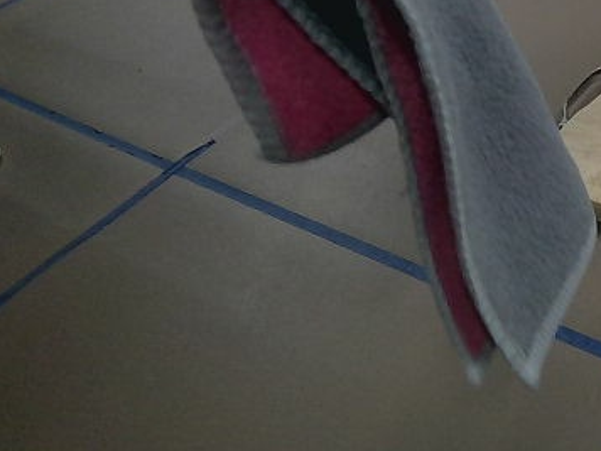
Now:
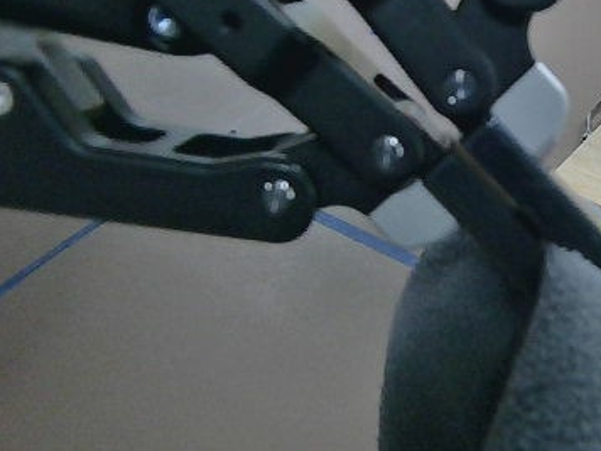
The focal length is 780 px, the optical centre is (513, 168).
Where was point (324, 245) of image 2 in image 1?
[302, 249]
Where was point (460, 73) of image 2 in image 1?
moved
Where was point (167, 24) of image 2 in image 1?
moved
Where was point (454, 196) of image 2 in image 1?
moved
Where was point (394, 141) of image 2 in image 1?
moved
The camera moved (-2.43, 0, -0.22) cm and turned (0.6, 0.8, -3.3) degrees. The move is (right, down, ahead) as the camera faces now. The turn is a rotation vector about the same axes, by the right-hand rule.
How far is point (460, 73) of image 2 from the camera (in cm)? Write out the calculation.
Same point in image 1: it moved, so can't triangulate
Estimated depth: about 13.8 cm
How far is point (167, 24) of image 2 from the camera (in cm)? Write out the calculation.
Same point in image 1: it moved, so can't triangulate
Estimated depth: about 12.7 cm
